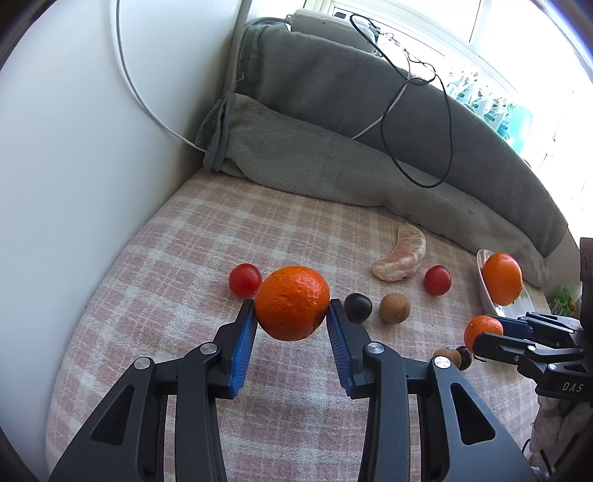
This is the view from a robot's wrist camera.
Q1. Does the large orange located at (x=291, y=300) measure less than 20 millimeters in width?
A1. Nope

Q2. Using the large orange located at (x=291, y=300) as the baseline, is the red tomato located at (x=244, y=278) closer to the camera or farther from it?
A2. Farther

